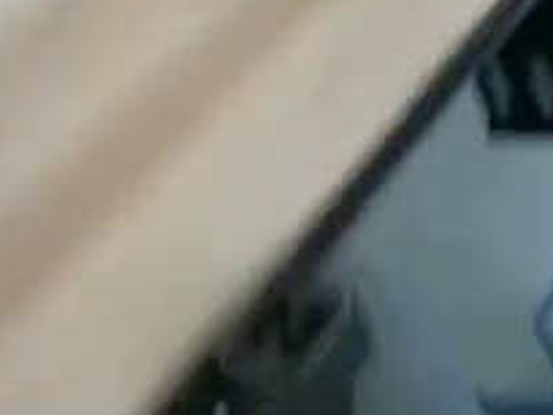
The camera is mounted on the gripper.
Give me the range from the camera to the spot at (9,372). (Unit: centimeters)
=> 30.1 cm.
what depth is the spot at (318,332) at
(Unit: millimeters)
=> Somewhere near 344 mm.
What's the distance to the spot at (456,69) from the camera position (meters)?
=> The spot at (456,69) sits about 0.459 m away.
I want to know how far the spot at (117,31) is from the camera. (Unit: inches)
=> The spot at (117,31) sits about 12.6 in away.
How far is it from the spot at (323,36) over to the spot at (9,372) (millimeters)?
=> About 192 mm, straight-line.
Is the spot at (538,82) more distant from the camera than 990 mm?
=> No
